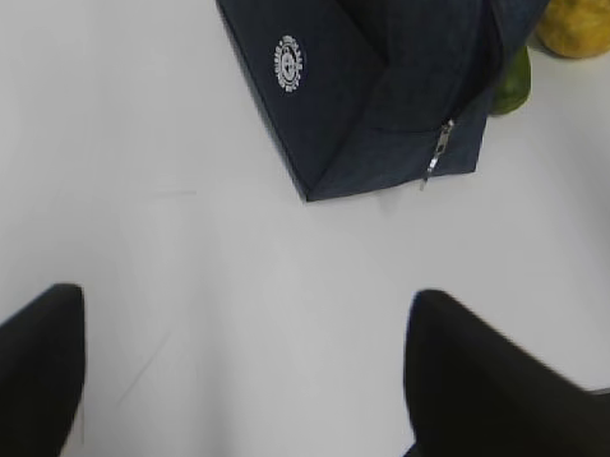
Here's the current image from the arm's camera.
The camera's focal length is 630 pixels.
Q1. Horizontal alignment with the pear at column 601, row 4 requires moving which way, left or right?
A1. I'd say right.

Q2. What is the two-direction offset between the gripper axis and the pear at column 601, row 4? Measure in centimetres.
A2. You'd move 15.9 centimetres to the right and 3.9 centimetres up.

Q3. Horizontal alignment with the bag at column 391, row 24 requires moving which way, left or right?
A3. I'd say right.

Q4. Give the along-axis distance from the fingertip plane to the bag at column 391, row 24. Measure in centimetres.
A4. About 9.2 centimetres along the axis.

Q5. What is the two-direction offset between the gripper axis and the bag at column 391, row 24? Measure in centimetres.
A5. The in-plane displacement from the gripper axis to the bag at column 391, row 24 amounts to 4.4 centimetres to the right and 4.5 centimetres up.

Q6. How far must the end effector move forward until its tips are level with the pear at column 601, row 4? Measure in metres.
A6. Estimated 0.190 metres.

